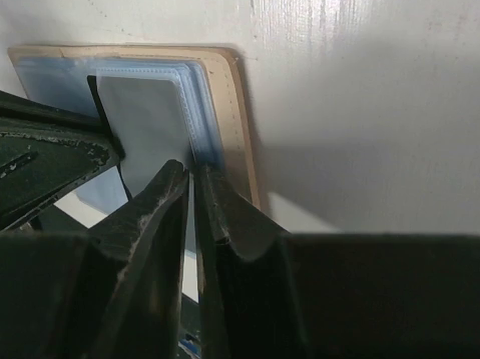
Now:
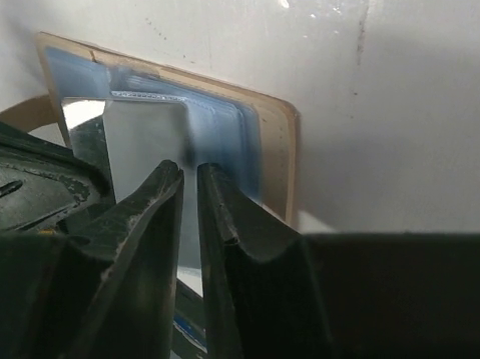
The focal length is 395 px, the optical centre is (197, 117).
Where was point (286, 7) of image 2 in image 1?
out of view
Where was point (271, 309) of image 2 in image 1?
on the gripper
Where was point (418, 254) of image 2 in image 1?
on the gripper
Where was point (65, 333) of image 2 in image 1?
on the gripper
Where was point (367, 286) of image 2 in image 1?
on the gripper
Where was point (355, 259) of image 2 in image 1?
on the gripper
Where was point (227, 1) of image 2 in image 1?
out of view
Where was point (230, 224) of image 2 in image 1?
on the gripper
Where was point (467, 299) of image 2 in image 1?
on the gripper
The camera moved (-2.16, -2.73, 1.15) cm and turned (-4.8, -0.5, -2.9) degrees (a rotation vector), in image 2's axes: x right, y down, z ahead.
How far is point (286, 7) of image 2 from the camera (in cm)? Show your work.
Match in image 1: out of view, so can't triangulate
Depth: about 10.4 cm
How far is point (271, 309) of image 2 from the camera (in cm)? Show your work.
Match in image 1: it moves with the camera, so can't triangulate
Depth: about 4.1 cm
